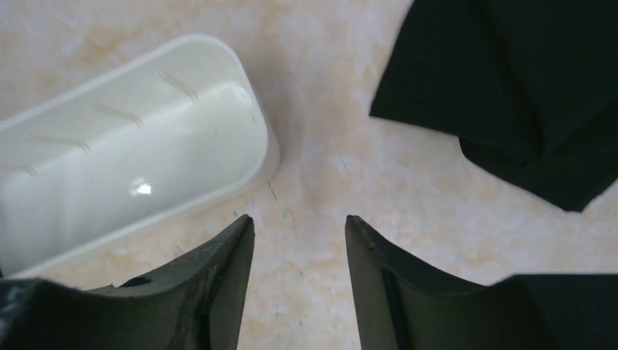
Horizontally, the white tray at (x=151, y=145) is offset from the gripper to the left.
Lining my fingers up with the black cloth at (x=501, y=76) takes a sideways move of 14.1 cm to the right.
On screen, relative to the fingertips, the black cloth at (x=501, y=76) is higher.
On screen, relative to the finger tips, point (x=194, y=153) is higher.
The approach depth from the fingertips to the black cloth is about 11.7 cm.
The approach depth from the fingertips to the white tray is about 12.1 cm.
